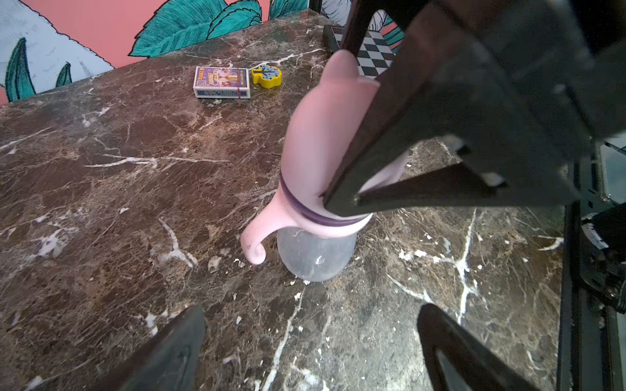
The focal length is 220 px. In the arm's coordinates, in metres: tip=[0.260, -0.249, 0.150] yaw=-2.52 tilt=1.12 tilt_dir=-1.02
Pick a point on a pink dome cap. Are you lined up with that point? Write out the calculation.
Pink dome cap: pixel (322, 136)
Spot straight below the gripper: (288, 341)
Gap right in the image ≈ 0.001 m
Gap up in the image ≈ 0.060 m
Image right, in the arm's axes = (cos(yaw), sin(yaw)) = (cos(-2.52), sin(-2.52)) = (-0.813, -0.582)
Image up, in the arm's axes = (-sin(yaw), cos(yaw)) = (0.582, -0.813)
Move = gap right * image right + gap up * image up = 0.001 * (-0.813, -0.582) + 0.060 * (0.582, -0.813) = (0.034, -0.049) m
Target = tip + move = (0.260, -0.249) + (0.034, -0.049) = (0.294, -0.298) m
Distance to move = sqrt(0.034^2 + (-0.049)^2) = 0.060 m
Lined up (within 0.02 m)? 0.060 >= 0.02, so no
